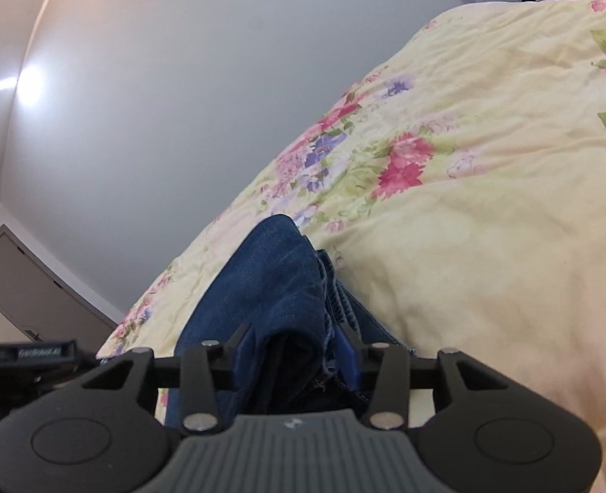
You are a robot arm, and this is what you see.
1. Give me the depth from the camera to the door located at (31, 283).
Looks like 82.3 inches.
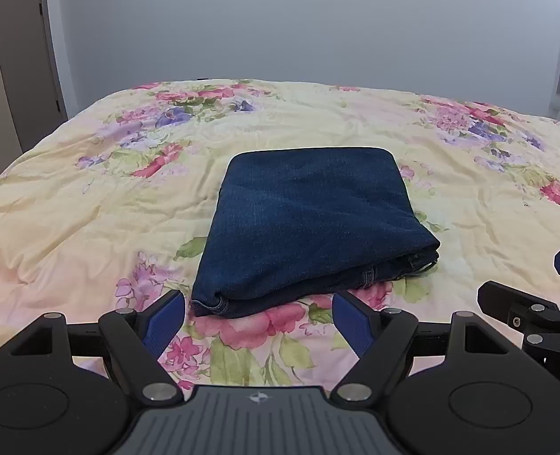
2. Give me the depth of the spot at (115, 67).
Looks like 84.8 inches.
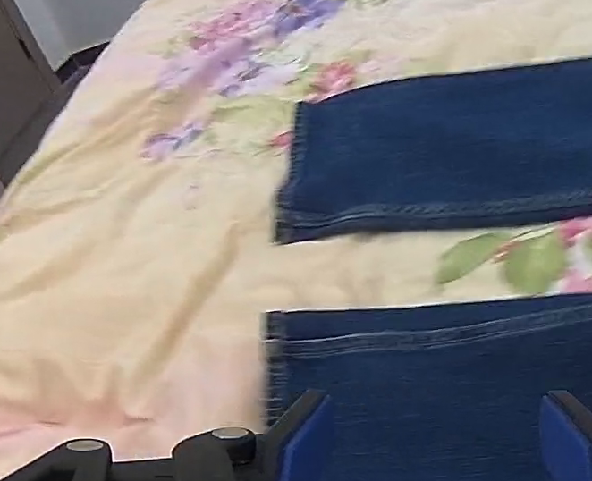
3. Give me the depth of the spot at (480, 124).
Looks like 19.1 inches.
